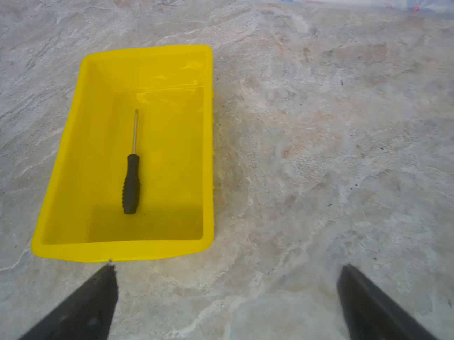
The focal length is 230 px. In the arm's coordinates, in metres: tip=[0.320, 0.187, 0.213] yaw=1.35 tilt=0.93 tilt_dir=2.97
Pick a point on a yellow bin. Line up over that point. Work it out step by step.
Yellow bin: at (121, 251)
Where the gripper would land: (241, 271)
Gap right in the picture ≈ -0.117 m
Gap up in the picture ≈ 0.018 m
Picture right, in the arm's axes = (cos(yaw), sin(yaw)) = (cos(1.35), sin(1.35)) = (0.219, 0.976)
Picture up, in the arm's axes = (-sin(yaw), cos(yaw)) = (-0.976, 0.219)
Move = gap right × picture right + gap up × picture up = -0.117 × (0.219, 0.976) + 0.018 × (-0.976, 0.219) = (-0.043, -0.110) m
Goal = tip + move = (0.320, 0.187) + (-0.043, -0.110) = (0.277, 0.077) m
Length of the move = √((-0.043)² + (-0.110)²) = 0.118 m
Lined up already (within 0.02 m)? 0.118 ≥ 0.02, so no
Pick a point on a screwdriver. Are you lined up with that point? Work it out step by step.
Screwdriver: at (132, 168)
Where the gripper would land: (241, 271)
Gap right in the picture ≈ -0.143 m
Gap up in the picture ≈ 0.117 m
Picture right, in the arm's axes = (cos(yaw), sin(yaw)) = (cos(1.35), sin(1.35)) = (0.219, 0.976)
Picture up, in the arm's axes = (-sin(yaw), cos(yaw)) = (-0.976, 0.219)
Move = gap right × picture right + gap up × picture up = -0.143 × (0.219, 0.976) + 0.117 × (-0.976, 0.219) = (-0.146, -0.114) m
Goal = tip + move = (0.320, 0.187) + (-0.146, -0.114) = (0.174, 0.073) m
Length of the move = √((-0.146)² + (-0.114)²) = 0.185 m
Lined up (within 0.02 m)? 0.185 ≥ 0.02, so no
